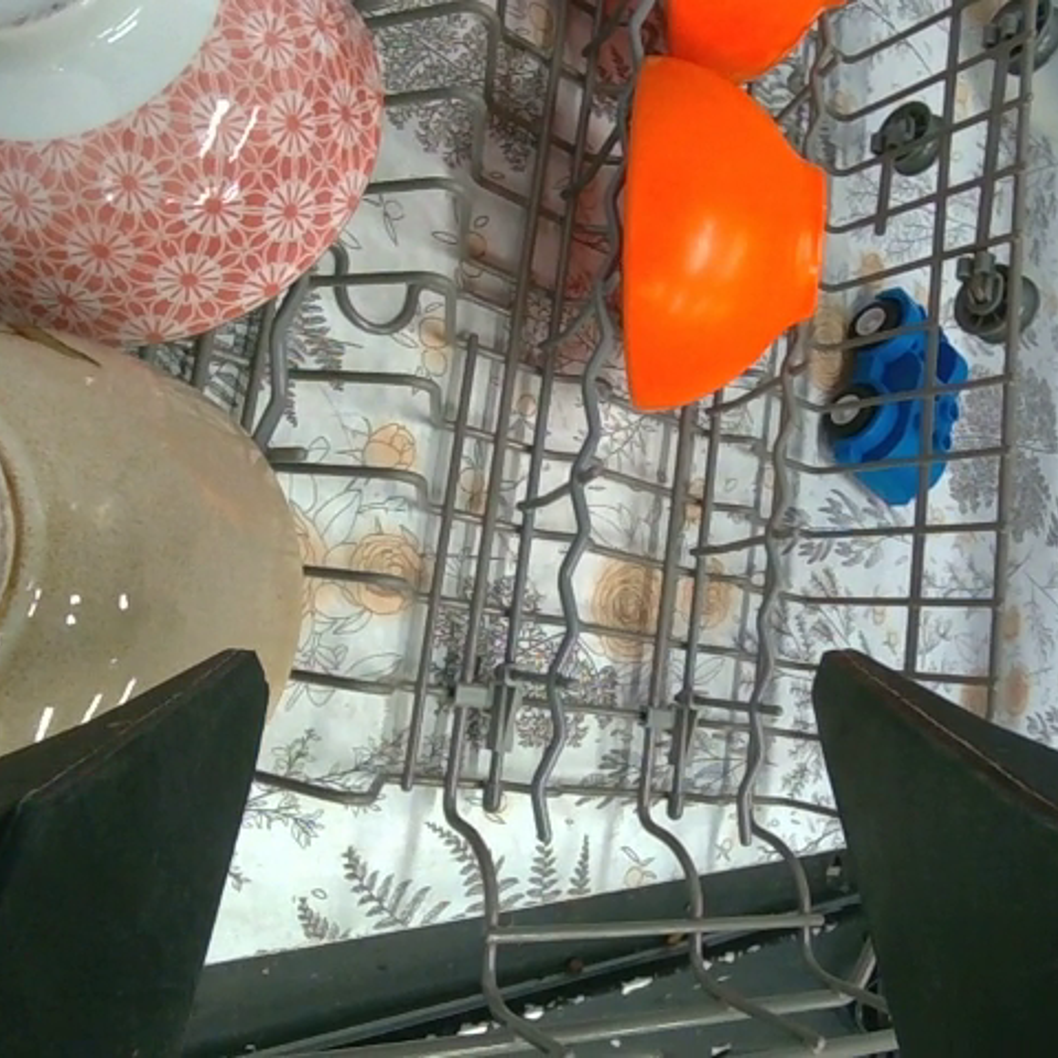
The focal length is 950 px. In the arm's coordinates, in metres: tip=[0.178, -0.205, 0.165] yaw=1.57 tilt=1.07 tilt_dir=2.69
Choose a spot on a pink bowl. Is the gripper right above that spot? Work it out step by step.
Pink bowl: pixel (122, 144)
Where the gripper would land: (215, 621)
Offset right in the picture ≈ -0.047 m
Offset up in the picture ≈ 0.094 m
Picture right, in the arm's axes = (cos(yaw), sin(yaw)) = (cos(1.57), sin(1.57)) = (0.001, 1.000)
Picture up, in the arm's axes = (-sin(yaw), cos(yaw)) = (-1.000, 0.001)
Move = offset right · picture right + offset up · picture up = -0.047 · (0.001, 1.000) + 0.094 · (-1.000, 0.001) = (-0.094, -0.047) m
New position = tip + move = (0.178, -0.205) + (-0.094, -0.047) = (0.084, -0.252) m
Length of the move = √((-0.094)² + (-0.047)²) = 0.105 m
Lined up (within 0.02 m)? 0.105 ≥ 0.02, so no
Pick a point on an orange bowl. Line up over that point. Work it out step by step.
Orange bowl: pixel (726, 197)
Where the gripper would land: (215, 621)
Offset right in the picture ≈ 0.112 m
Offset up in the picture ≈ 0.121 m
Picture right, in the arm's axes = (cos(yaw), sin(yaw)) = (cos(1.57), sin(1.57)) = (0.001, 1.000)
Picture up, in the arm's axes = (-sin(yaw), cos(yaw)) = (-1.000, 0.001)
Move = offset right · picture right + offset up · picture up = 0.112 · (0.001, 1.000) + 0.121 · (-1.000, 0.001) = (-0.121, 0.112) m
New position = tip + move = (0.178, -0.205) + (-0.121, 0.112) = (0.057, -0.093) m
Length of the move = √((-0.121)² + 0.112²) = 0.165 m
Lined up to begin with (within 0.02 m)? 0.165 ≥ 0.02, so no
